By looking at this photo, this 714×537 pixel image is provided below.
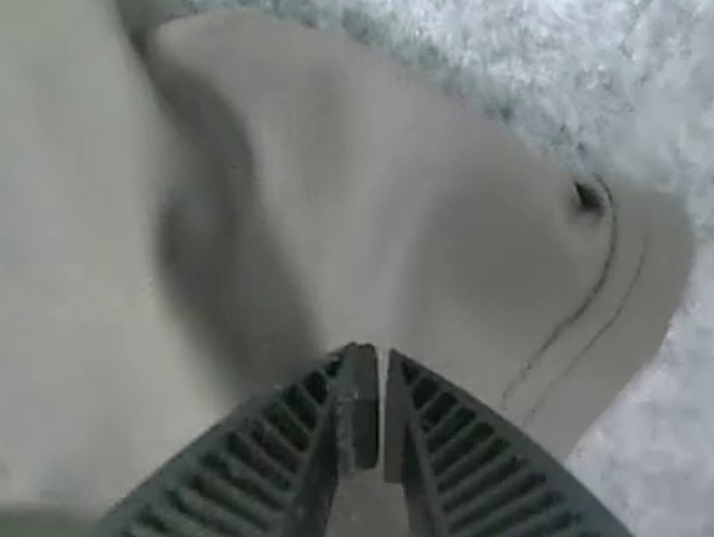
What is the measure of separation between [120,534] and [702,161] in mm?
127

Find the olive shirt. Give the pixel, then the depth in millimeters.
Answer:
(56,219), 146 millimeters

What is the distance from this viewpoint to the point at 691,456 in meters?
0.176

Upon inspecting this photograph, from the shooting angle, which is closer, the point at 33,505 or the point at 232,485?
the point at 232,485

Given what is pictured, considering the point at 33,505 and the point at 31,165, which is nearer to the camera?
the point at 31,165

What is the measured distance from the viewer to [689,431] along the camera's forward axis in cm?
17.4

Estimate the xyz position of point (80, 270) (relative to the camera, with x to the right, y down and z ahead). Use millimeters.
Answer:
(-48, 0, 149)

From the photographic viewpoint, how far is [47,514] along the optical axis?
0.169m

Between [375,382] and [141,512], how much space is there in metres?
0.042

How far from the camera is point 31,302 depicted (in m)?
0.153

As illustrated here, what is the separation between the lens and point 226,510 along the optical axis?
0.096 meters

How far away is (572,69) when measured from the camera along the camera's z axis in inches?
6.10

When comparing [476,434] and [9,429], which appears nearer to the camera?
[476,434]

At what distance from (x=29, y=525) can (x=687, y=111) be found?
154 mm

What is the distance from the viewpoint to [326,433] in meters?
0.116

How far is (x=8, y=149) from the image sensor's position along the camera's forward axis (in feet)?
0.471

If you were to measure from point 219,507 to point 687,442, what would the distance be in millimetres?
118

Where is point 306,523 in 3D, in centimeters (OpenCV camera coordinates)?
(-0.6, 3.2, 10.5)
